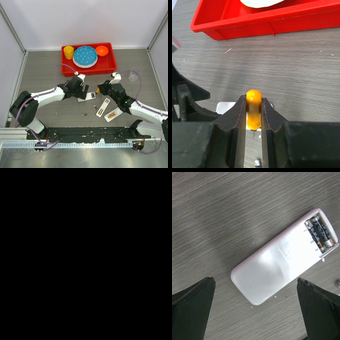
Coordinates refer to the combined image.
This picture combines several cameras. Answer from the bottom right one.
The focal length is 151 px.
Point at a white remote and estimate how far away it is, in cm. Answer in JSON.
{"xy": [282, 260], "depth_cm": 18.9}
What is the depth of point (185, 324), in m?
0.09
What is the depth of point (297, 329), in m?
0.22
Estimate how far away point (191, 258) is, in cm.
17.3
